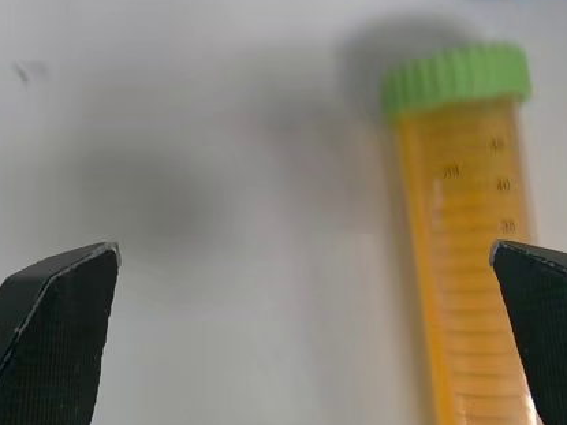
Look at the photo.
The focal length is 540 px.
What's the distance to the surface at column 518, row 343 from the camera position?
Roughly 9.4 cm.
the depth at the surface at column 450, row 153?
Roughly 13.6 cm.
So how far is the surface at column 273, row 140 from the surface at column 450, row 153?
Roughly 5.0 cm.
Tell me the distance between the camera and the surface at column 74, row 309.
Roughly 7.8 cm.
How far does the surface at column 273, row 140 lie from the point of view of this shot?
Roughly 15.8 cm.
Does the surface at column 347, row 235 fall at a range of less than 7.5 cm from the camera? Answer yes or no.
No.
